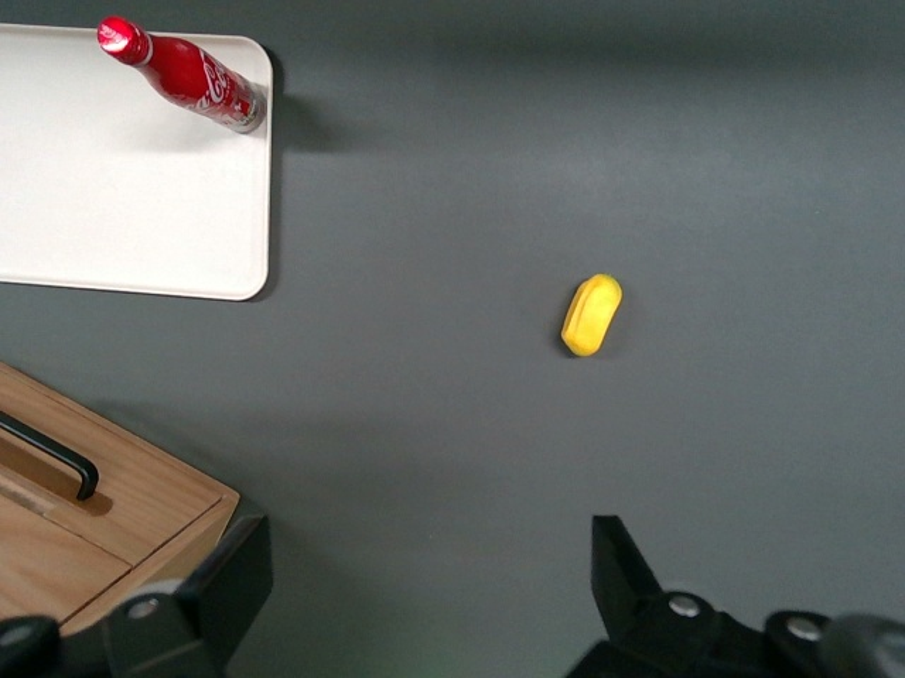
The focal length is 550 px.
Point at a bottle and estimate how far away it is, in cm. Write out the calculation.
Location: (187, 76)
Endpoints: (164, 96), (198, 47)
Size in the image = sqrt((198 - 164)^2 + (96 - 47)^2) = 60 px
Real size: about 4.9 cm
Distance from the camera = focal length * real size / size in the image = 550 * 4.9 / 60 = 44.9 cm
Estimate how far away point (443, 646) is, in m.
0.638
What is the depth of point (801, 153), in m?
0.535
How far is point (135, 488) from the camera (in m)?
0.548
